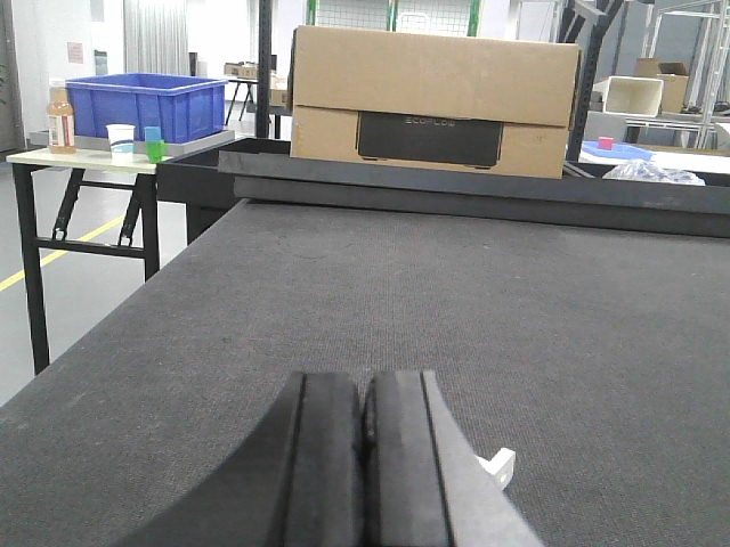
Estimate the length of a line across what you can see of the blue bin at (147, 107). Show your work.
Real span ~ 45.7 cm
Endpoints: (69, 101), (224, 113)
Apparent span = sqrt((224 - 69)**2 + (113 - 101)**2) = 155 px
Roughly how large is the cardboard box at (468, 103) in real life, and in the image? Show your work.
Real span ~ 46.7 cm
Endpoints: (293, 91), (571, 111)
Apparent span = sqrt((571 - 293)**2 + (111 - 91)**2) = 279 px
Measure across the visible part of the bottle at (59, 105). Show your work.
Real span ~ 20.1 cm
Endpoints: (58, 80), (62, 152)
Apparent span = sqrt((62 - 58)**2 + (152 - 80)**2) = 72 px
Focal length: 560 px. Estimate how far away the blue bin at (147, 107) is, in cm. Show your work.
Depth = focal length * real span / apparent span = 560 * 45.7 / 155 = 165.1 cm
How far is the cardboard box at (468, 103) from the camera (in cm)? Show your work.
Depth = focal length * real span / apparent span = 560 * 46.7 / 279 = 93.7 cm
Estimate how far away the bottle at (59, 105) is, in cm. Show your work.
Depth = focal length * real span / apparent span = 560 * 20.1 / 72 = 156.3 cm
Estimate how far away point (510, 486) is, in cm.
34.2
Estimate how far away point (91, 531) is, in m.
0.30
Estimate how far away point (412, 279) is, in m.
0.66
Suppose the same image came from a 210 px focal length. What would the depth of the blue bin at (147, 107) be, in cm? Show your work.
Depth = focal length * real span / apparent span = 210 * 45.7 / 155 = 61.9 cm
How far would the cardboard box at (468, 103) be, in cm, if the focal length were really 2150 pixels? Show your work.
Depth = focal length * real span / apparent span = 2150 * 46.7 / 279 = 359.9 cm
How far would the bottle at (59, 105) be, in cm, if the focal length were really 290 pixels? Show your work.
Depth = focal length * real span / apparent span = 290 * 20.1 / 72 = 81.0 cm
